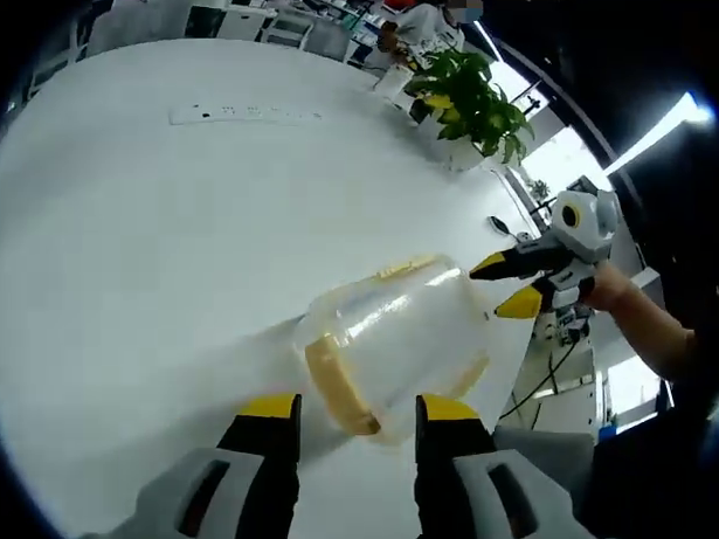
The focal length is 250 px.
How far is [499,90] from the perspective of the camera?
43.5cm

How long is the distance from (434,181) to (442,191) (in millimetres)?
28

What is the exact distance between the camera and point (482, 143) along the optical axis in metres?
0.559

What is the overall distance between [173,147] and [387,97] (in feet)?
2.555

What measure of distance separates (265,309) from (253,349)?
0.036 metres

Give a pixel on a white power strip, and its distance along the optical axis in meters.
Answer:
(247, 112), 0.299 meters

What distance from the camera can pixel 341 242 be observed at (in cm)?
27.5

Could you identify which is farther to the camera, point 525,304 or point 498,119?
point 498,119

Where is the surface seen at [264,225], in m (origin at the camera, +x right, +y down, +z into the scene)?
(-0.093, -0.044, 0.229)

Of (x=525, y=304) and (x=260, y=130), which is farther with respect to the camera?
(x=260, y=130)

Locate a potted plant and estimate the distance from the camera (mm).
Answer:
(475, 103), 452 mm

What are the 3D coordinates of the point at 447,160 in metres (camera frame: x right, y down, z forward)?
(0.234, -0.294, 0.593)

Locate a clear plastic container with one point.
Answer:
(399, 331)

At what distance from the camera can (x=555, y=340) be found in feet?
9.930

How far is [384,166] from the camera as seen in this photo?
42.4cm

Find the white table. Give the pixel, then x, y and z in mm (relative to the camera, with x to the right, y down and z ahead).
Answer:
(165, 249), at (-163, -19, 161)

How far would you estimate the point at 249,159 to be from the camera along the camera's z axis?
25.8 cm

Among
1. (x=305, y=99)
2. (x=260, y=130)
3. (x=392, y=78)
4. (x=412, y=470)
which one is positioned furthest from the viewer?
(x=392, y=78)

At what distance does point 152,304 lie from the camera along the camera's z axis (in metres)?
0.138

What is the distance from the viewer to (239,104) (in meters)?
0.300

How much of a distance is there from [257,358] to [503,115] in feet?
2.170
